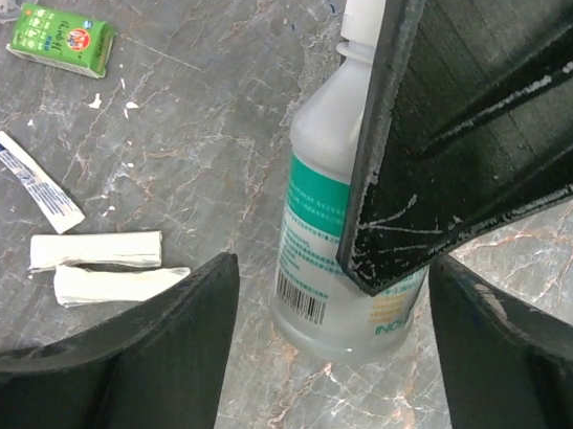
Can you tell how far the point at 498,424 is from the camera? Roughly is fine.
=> From the lens, the point at 498,424 is about 80 mm away.
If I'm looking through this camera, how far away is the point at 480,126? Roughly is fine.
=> The camera depth at the point at 480,126 is 82 mm.
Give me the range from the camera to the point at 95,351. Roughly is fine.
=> From the lens, the point at 95,351 is about 77 mm away.
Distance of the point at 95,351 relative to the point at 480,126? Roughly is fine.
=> The 3D distance between the point at 480,126 and the point at 95,351 comes to 78 mm.
